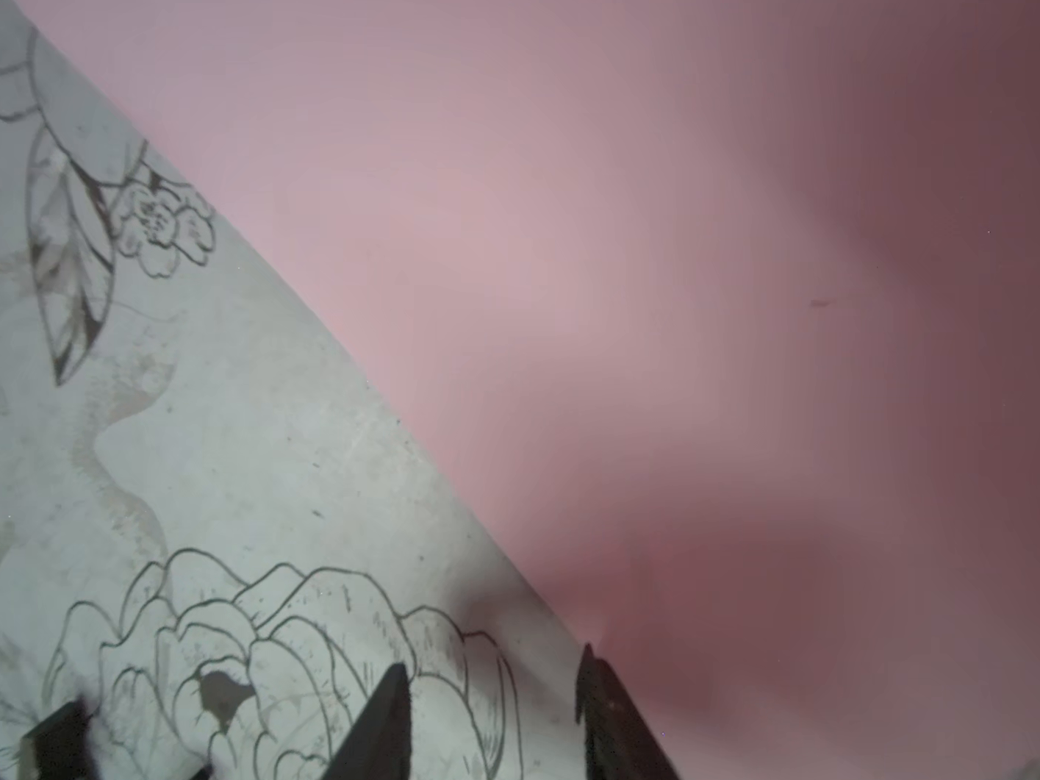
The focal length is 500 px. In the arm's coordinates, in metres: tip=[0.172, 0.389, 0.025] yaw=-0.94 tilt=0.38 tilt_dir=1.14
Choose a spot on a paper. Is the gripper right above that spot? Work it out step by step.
Paper: pixel (718, 285)
Where the gripper would land: (501, 651)
Error right in the image ≈ 0.040 m
Error up in the image ≈ 0.071 m
Image right, in the arm's axes = (cos(yaw), sin(yaw)) = (cos(-0.94), sin(-0.94)) = (0.590, -0.808)
Image up, in the arm's axes = (-sin(yaw), cos(yaw)) = (0.808, 0.590)
Move = error right × image right + error up × image up = 0.040 × (0.590, -0.808) + 0.071 × (0.808, 0.590) = (0.081, 0.010) m
Target = tip + move = (0.172, 0.389) + (0.081, 0.010) = (0.253, 0.399) m
Distance to move = √(0.081² + 0.010²) = 0.082 m
Lined up (within 0.02 m)? 0.082 ≥ 0.02, so no
